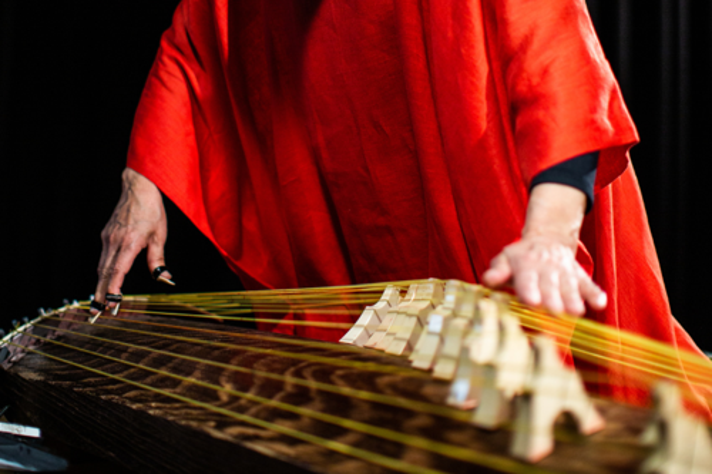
To grasp the black sleeve cuff, the gripper must open about 0.09 m.
The black sleeve cuff has a depth from the camera of 0.91 m.
